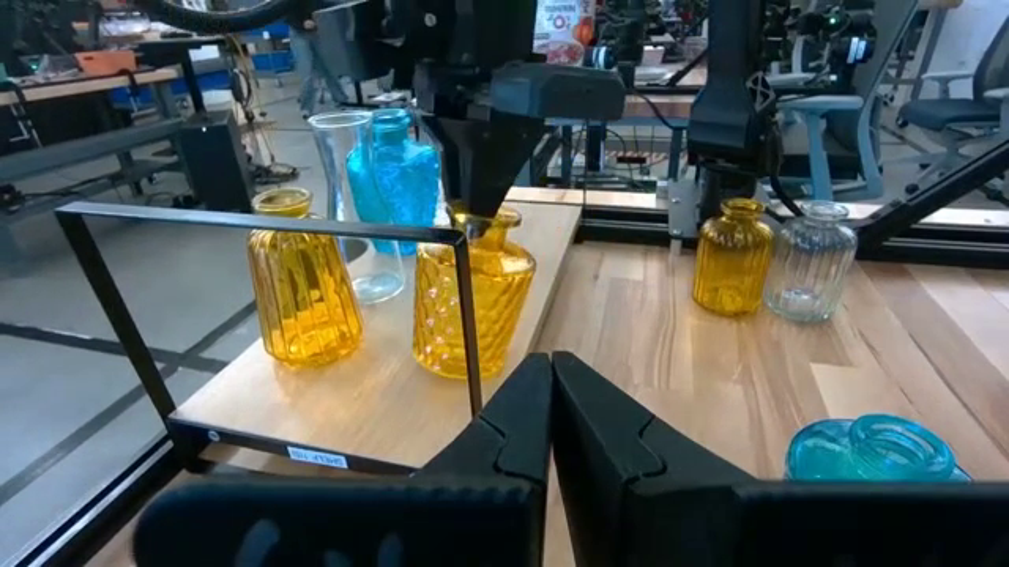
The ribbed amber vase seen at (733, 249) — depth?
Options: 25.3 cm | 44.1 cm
44.1 cm
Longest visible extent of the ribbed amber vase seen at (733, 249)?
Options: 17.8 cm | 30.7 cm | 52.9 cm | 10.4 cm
10.4 cm
